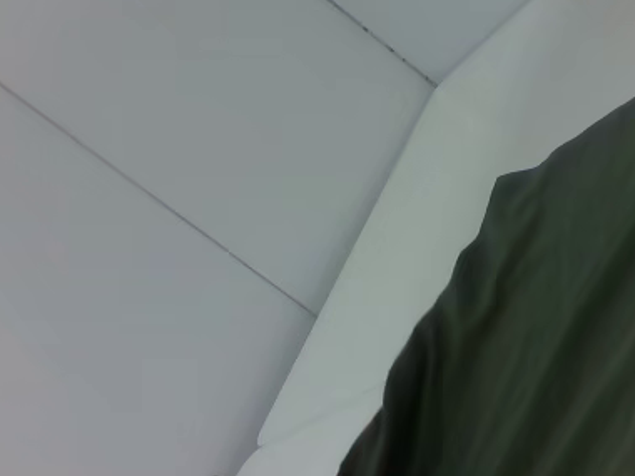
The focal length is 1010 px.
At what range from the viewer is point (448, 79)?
1.28 metres

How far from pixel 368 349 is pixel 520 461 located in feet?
1.20

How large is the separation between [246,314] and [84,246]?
0.19 metres

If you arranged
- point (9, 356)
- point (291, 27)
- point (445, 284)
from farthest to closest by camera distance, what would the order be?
point (291, 27), point (9, 356), point (445, 284)

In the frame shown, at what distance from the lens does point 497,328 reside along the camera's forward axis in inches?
26.54

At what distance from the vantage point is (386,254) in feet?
3.40

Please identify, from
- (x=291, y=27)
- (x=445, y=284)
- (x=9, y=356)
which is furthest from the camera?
(x=291, y=27)

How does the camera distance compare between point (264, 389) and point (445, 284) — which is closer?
point (445, 284)

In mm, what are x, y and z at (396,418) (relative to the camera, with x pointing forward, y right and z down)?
(689, 54, 123)

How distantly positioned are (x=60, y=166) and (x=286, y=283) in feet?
0.91

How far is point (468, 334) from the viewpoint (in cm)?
69.8

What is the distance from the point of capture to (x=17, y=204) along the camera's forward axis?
103.1 cm

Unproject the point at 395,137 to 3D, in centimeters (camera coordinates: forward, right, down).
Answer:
(124.8, 9.6, -12.4)

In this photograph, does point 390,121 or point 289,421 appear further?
point 390,121

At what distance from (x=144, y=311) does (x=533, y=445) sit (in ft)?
1.95

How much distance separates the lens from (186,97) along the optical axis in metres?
1.15

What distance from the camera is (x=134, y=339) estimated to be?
3.414ft

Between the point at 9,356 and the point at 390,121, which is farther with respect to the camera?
the point at 390,121

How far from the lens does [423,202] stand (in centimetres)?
103.6

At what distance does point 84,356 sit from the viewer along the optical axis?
1014 mm

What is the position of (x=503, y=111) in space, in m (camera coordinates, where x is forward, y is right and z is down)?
(0.991, 0.181, -0.124)

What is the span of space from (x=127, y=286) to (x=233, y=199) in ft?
0.53

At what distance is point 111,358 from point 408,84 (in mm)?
519
